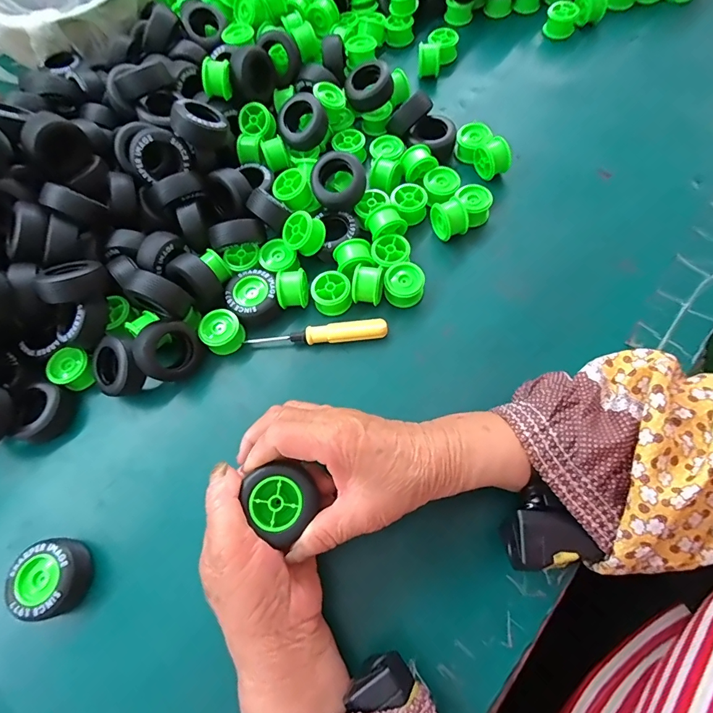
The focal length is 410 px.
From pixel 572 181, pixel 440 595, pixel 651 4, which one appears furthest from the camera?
pixel 651 4

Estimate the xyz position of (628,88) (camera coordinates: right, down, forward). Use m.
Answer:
(0.296, -0.292, 0.448)

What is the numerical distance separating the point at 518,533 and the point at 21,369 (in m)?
0.40

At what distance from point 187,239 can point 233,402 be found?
0.16 meters

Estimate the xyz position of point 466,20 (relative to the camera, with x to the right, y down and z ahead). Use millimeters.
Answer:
(138, -420, 514)

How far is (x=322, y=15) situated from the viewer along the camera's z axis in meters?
0.48

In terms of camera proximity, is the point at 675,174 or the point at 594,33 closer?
the point at 675,174

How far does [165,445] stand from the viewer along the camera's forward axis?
331 mm

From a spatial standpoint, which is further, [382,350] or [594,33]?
[594,33]

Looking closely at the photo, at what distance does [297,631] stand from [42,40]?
2.125 ft

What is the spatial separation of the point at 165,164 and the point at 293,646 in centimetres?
40.5

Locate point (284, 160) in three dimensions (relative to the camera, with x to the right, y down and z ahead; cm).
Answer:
(-7.3, -19.7, 41.5)

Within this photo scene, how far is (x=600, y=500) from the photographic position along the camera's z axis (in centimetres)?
23.8

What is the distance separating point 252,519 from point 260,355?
0.494 ft

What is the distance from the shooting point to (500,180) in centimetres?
41.2

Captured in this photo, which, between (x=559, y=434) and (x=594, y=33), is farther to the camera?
(x=594, y=33)

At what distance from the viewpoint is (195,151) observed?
37.8 centimetres

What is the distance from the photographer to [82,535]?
30.6 cm

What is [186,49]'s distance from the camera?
1.428 ft

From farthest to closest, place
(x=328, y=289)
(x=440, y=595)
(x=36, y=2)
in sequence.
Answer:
(x=36, y=2), (x=328, y=289), (x=440, y=595)

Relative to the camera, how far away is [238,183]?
1.254 feet

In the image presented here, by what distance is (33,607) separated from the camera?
271 millimetres
